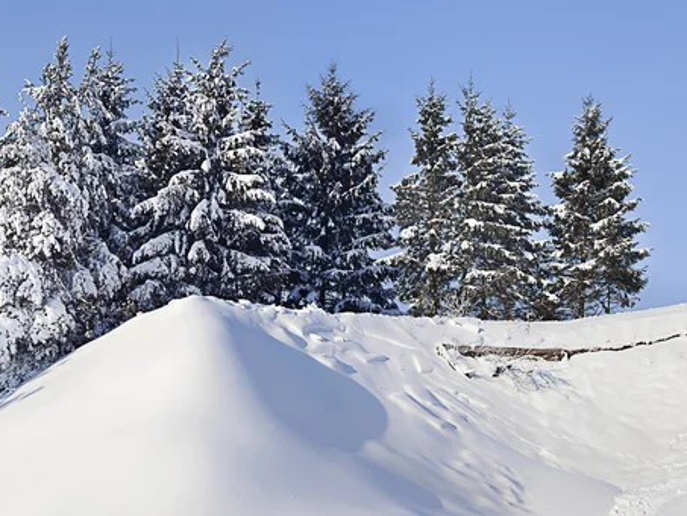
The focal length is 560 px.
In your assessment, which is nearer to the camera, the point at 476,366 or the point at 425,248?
the point at 476,366

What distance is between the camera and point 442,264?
67.8ft

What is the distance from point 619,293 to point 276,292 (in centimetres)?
1399

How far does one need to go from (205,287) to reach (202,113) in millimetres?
5575

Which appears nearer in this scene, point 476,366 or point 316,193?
point 476,366

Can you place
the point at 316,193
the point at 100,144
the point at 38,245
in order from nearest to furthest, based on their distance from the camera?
the point at 38,245 → the point at 100,144 → the point at 316,193

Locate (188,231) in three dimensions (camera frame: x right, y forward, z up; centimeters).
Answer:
(-475, 1686, 81)

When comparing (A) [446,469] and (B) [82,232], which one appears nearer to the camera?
(A) [446,469]

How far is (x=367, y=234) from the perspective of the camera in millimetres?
20687

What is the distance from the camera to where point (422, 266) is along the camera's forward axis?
862 inches

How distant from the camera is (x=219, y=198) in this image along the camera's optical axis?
16938 millimetres

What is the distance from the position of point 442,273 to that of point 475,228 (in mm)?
2095

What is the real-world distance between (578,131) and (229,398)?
2267 centimetres

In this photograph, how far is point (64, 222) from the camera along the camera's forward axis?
13382 millimetres

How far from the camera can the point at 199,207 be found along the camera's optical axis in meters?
16.4

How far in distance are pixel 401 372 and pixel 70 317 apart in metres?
7.84

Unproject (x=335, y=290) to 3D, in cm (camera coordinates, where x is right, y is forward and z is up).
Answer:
(-28, 1996, -117)

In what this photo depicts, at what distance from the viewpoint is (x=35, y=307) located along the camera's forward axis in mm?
12245

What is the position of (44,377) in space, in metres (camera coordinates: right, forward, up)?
(-4.69, 8.52, -1.87)

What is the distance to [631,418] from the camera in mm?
9509

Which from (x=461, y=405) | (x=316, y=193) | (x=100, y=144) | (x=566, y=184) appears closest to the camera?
(x=461, y=405)

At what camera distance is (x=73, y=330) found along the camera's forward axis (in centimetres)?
1251

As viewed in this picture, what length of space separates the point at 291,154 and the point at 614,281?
1361 centimetres
